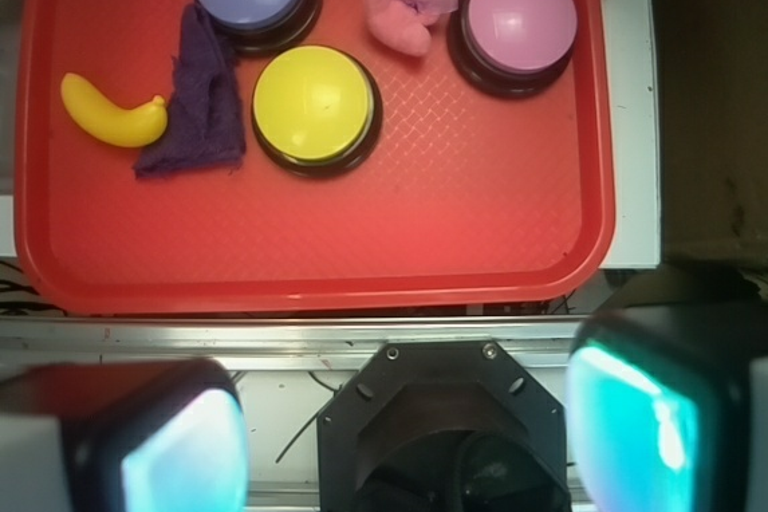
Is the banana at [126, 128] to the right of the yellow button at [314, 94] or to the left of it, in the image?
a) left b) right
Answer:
a
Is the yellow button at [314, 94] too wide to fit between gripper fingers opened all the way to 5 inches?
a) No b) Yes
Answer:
a
